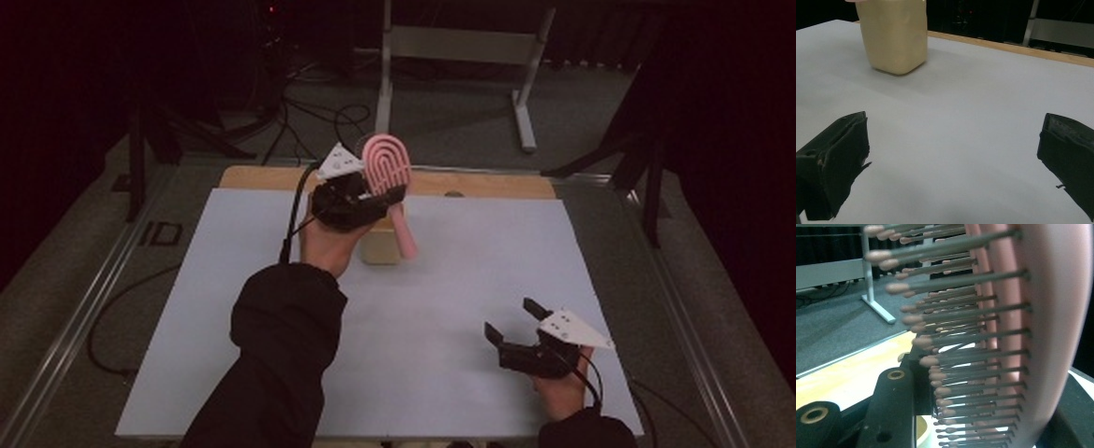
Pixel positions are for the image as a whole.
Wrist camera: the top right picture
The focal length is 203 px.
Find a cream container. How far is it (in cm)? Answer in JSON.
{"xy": [894, 36], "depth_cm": 27.7}
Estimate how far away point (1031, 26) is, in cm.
149.7
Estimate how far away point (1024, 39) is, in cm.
156.1
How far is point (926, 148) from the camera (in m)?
0.202
